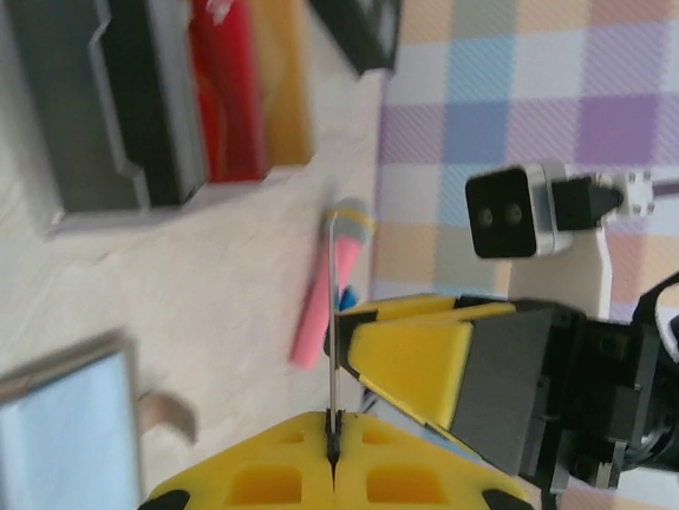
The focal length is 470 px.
Guess how far the small rack near <90, 213> is from the lens. Give it in m.
Estimated at 0.20 m.

Roughly how far is the small rack near <90, 213> from the point at <57, 227> in the actual scene? Give it in m.
~0.02 m

What's the 3D distance the point at <435, 399> to the point at <113, 237>? Give it in m.
The distance is about 0.18 m.

